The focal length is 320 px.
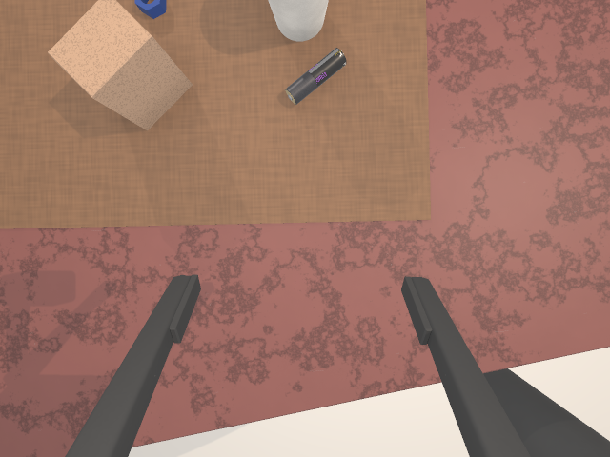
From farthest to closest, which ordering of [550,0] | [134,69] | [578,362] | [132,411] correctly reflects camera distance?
[578,362]
[550,0]
[134,69]
[132,411]

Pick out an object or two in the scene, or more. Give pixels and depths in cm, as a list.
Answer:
- battery (315, 76): 30.9 cm
- box (120, 64): 24.6 cm
- nut (152, 8): 31.9 cm

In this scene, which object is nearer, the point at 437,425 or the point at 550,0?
the point at 550,0

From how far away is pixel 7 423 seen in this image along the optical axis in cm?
33.6

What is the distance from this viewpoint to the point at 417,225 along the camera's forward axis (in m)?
0.324

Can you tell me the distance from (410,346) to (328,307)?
0.093 meters

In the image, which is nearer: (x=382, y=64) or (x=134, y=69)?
(x=134, y=69)

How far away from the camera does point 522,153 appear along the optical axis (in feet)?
1.055

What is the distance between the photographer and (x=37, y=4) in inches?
13.22

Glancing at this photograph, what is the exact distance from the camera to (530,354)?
1.050 feet

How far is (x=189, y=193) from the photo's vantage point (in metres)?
0.330

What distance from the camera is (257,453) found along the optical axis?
3.309 feet

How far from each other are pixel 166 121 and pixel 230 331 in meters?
0.230

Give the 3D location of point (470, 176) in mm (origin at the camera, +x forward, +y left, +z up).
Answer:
(323, -169, 53)

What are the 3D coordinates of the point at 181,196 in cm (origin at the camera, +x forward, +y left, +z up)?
(33.0, 12.9, 3.3)

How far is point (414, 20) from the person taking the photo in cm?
32.4

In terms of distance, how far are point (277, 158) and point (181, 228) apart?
0.124 m

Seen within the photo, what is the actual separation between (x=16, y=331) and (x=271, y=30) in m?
0.416
